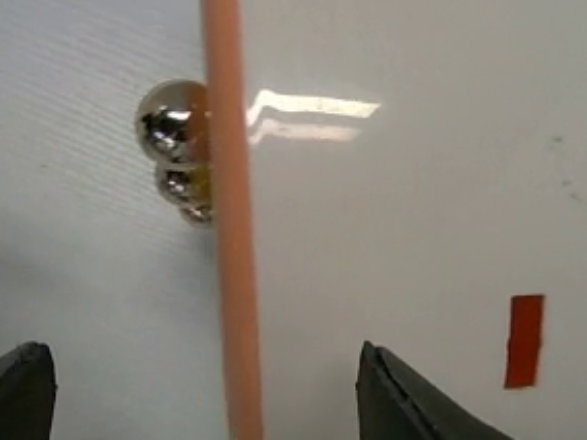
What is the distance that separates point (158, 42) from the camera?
0.42m

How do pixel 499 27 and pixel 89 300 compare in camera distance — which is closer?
pixel 499 27

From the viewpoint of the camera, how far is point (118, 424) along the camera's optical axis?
1.305 ft

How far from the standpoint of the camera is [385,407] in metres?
0.12

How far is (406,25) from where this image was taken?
16.7 centimetres

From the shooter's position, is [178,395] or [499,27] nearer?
[499,27]

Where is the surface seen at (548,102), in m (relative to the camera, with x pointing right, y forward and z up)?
(0.051, 0.169, 0.024)

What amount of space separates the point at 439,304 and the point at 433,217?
1.9cm

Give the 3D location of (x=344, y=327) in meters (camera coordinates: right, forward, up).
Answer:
(0.011, 0.172, -0.023)

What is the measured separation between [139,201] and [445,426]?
0.33 meters

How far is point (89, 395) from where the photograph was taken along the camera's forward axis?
0.40 meters

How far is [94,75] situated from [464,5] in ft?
0.94

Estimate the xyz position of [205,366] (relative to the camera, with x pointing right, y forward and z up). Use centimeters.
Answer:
(-4.5, 40.3, -7.4)

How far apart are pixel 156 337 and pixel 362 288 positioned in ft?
0.83

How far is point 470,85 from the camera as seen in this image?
16.7 centimetres

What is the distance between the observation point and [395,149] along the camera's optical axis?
0.17m

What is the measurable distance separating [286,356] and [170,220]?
0.25 meters

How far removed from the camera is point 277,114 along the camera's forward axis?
164mm

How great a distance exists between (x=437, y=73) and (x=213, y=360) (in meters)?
0.27

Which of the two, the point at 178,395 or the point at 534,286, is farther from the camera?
the point at 178,395

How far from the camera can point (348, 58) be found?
16.5 cm
